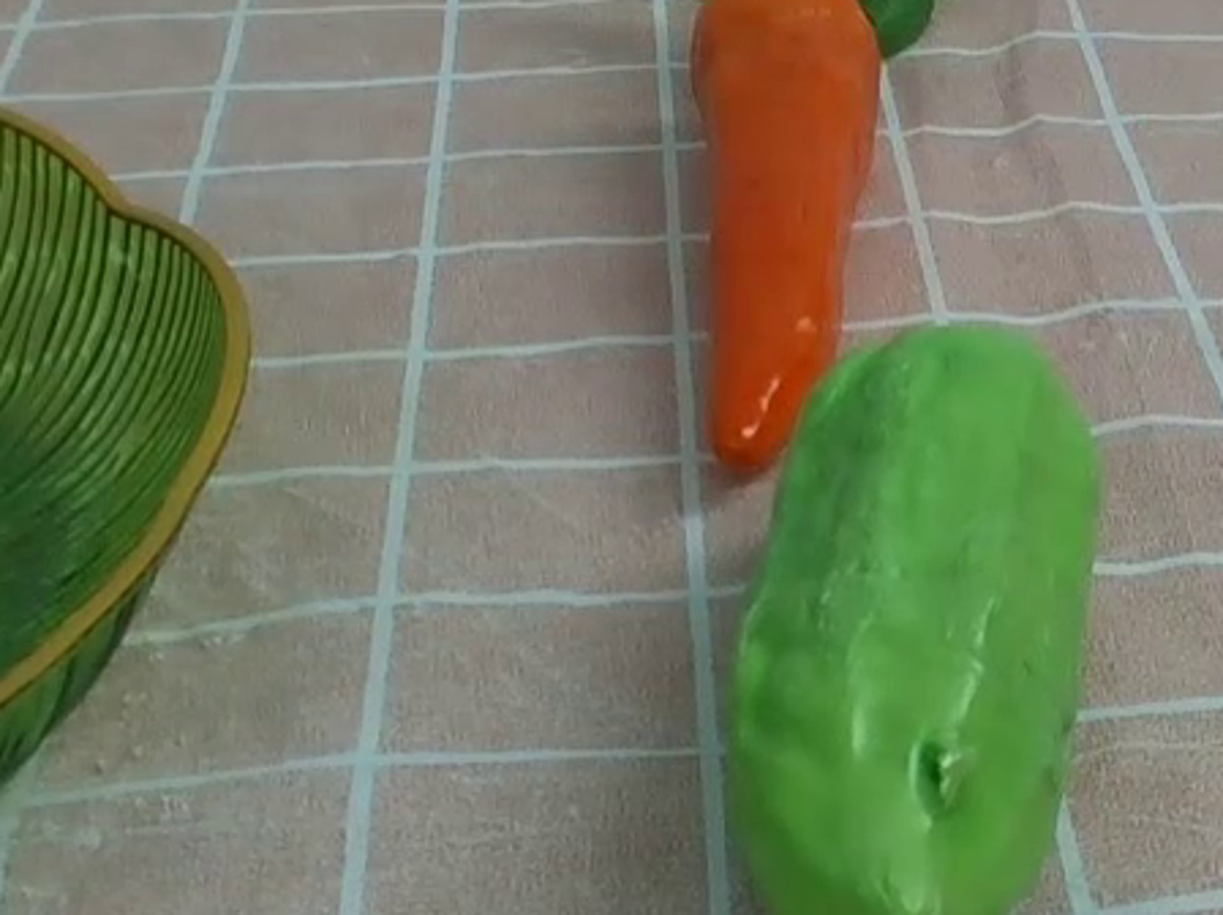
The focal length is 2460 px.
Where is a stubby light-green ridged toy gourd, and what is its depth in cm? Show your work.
Position in the image: (911, 649)
Opposite edges: (742, 631), (1080, 674)
Size in pixels = sqrt((1080 - 742)^2 + (674 - 631)^2) = 341 px
Physical size ≈ 4.6 cm
Depth = focal length * physical size / size in pixels = 2460 * 4.6 / 341 = 33.2 cm
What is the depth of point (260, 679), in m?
0.371
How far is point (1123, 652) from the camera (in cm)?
37.7
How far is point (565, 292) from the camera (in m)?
0.472
